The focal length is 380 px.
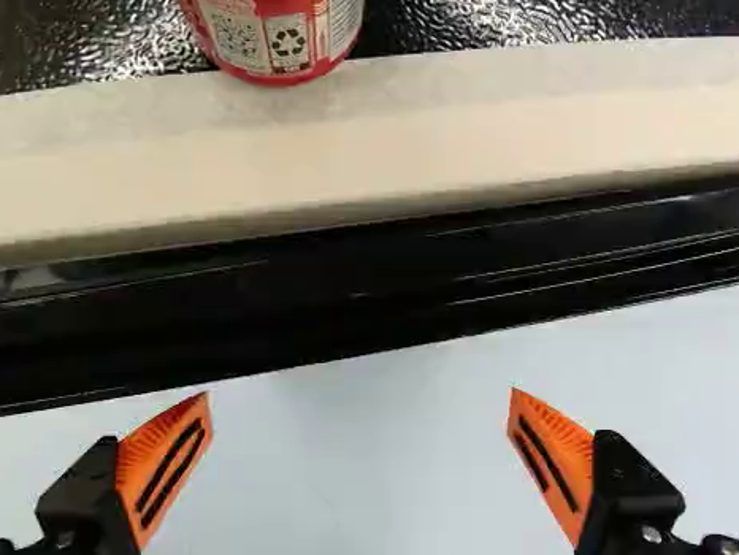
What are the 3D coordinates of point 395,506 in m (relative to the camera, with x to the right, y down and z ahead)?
(0.063, 0.534, 0.826)

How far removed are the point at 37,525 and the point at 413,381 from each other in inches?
35.66

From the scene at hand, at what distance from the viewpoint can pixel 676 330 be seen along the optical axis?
3.219 ft

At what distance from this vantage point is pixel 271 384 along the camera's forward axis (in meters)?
0.862

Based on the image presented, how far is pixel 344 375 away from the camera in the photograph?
0.882 metres

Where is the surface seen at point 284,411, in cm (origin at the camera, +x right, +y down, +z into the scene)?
(-19.6, 31.4, 84.8)

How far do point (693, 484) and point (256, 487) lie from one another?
1.080m

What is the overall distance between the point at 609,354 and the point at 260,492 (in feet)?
3.009

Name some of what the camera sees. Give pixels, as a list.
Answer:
- door (360, 302)
- pale strip (471, 133)

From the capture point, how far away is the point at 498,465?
0.869 meters

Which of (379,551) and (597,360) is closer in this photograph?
(379,551)

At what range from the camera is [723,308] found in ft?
3.302

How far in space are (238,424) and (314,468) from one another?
204mm

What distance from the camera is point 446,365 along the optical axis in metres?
0.909

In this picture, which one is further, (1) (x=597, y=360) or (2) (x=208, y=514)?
(1) (x=597, y=360)

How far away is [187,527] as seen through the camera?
77.3 centimetres

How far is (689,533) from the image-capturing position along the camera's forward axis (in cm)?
86.7
